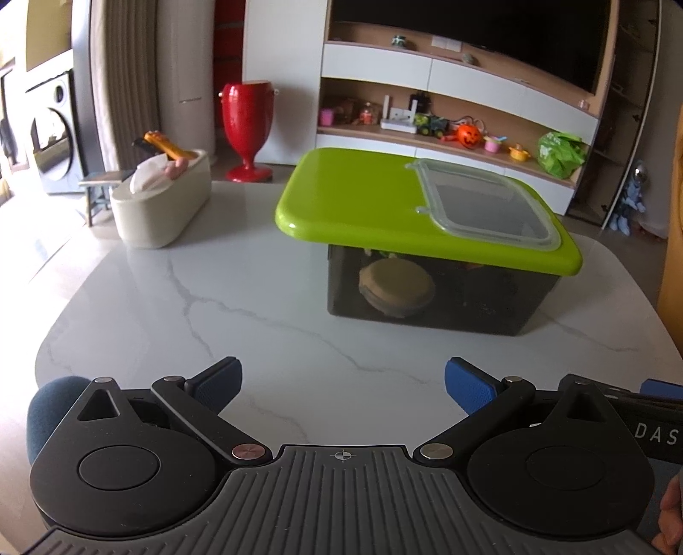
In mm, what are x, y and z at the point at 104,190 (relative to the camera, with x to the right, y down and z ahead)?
(-1179, -463, 1246)

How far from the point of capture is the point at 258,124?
4.478 ft

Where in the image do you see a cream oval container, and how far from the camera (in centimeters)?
(167, 209), 46.0 centimeters

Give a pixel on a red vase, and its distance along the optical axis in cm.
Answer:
[248,124], 134.0 cm

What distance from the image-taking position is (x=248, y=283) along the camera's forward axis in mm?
448

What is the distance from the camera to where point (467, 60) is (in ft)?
4.479

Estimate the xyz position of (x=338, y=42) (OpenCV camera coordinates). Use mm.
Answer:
(-2, -1239, 1313)

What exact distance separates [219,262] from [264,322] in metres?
0.149

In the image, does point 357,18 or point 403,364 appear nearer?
point 403,364

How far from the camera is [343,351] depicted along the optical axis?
14.67 inches

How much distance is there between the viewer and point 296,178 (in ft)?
1.233

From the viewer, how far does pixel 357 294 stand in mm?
379

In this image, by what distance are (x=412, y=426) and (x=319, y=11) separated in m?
1.756

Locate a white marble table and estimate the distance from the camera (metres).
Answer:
(256, 325), 0.392 metres

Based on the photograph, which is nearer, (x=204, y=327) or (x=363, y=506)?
(x=363, y=506)

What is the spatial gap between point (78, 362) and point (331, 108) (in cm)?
175.3

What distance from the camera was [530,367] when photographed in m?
0.367

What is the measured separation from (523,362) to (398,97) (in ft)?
6.053

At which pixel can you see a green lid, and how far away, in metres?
(359, 201), 0.342 metres

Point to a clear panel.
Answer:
(483, 205)

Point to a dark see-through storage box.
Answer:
(440, 295)

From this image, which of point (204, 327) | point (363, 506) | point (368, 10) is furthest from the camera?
point (368, 10)

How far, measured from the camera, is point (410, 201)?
351 mm
